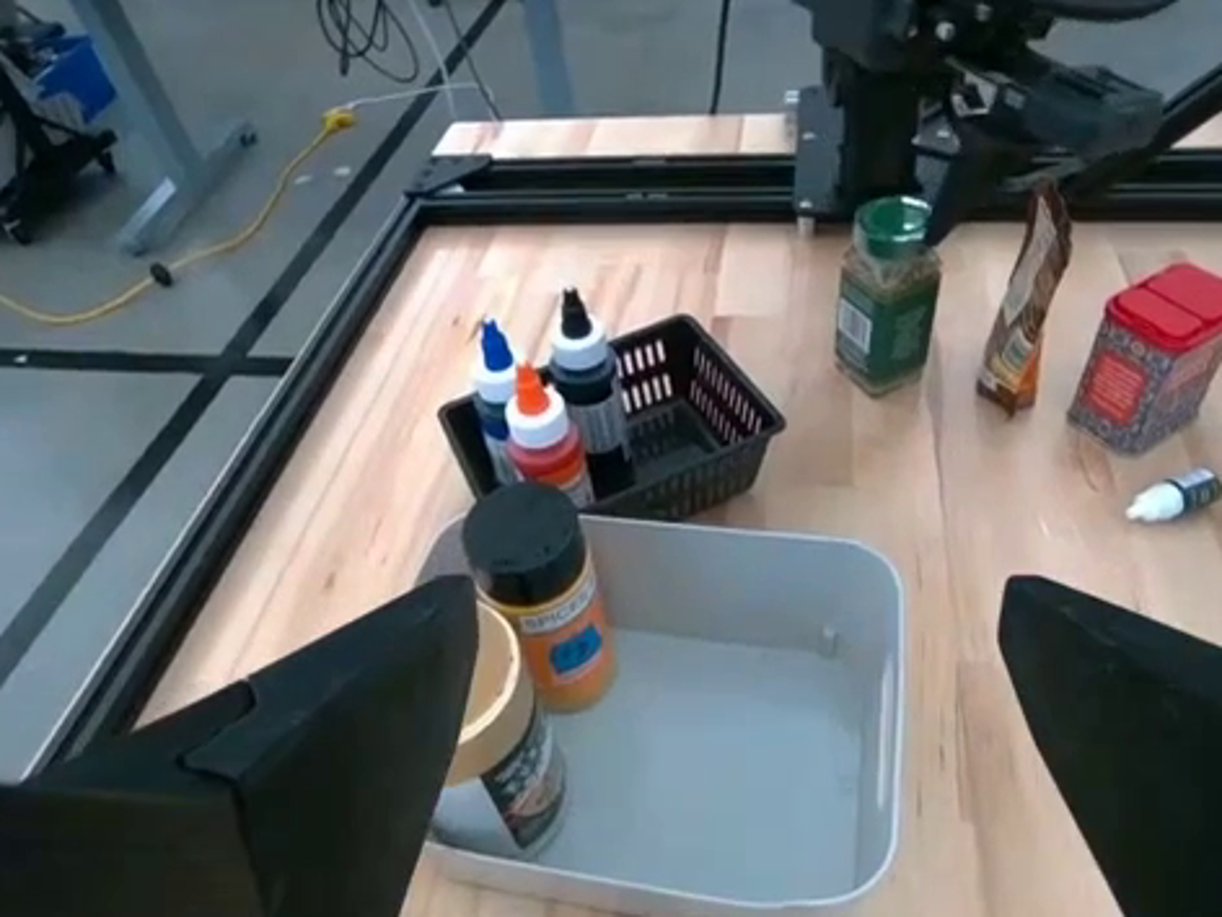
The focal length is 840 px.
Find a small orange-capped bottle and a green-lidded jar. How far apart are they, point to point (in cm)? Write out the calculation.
Small orange-capped bottle: pixel (544, 441), depth: about 38.0 cm
Green-lidded jar: pixel (889, 268), depth: about 44.4 cm
Gap in the image plane: about 19.7 cm
Depth gap = 44.4 - 38.0 = 6.4 cm
Straight-line distance = sqrt(gap in the image plane^2 + depth gap^2) = sqrt(19.7^2 + 6.4^2) = 20.7 cm
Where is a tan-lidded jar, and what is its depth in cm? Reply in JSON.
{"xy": [498, 806], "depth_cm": 30.9}
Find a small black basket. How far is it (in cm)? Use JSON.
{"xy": [705, 423], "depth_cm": 49.7}
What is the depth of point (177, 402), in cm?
188.3
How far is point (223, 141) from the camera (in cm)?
266.1
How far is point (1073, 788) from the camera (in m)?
0.09
